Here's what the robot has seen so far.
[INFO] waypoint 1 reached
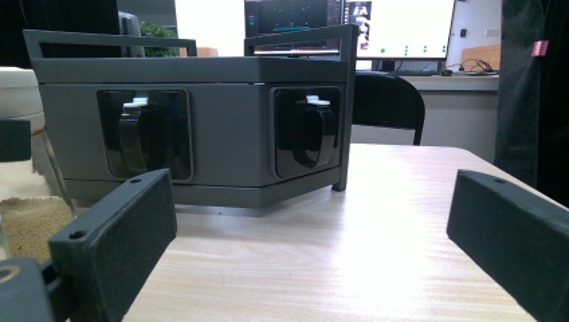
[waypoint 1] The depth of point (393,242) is 23.0 cm.
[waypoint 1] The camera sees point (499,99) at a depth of 122.7 cm.
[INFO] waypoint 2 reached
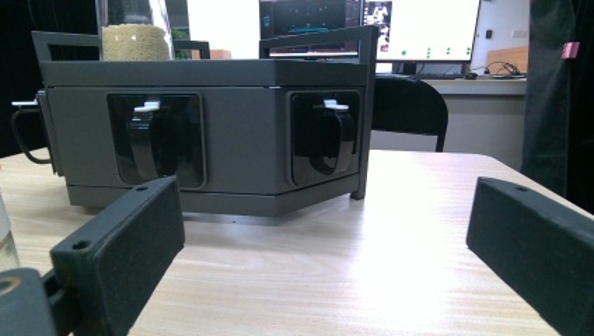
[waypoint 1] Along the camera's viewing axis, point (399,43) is 170.7 cm out.
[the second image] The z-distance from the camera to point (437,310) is 17.0 cm.
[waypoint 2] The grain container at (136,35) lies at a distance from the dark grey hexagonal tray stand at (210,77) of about 8.8 cm.
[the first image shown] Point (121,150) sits 25.9 cm from the camera.
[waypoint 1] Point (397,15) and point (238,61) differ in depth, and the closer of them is point (238,61).
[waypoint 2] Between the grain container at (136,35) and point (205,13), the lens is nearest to the grain container at (136,35).
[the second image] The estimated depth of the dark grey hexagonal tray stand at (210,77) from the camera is 23.6 cm.
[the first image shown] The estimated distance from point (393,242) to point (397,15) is 179.5 cm.
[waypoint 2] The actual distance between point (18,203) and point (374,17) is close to 184.0 cm.
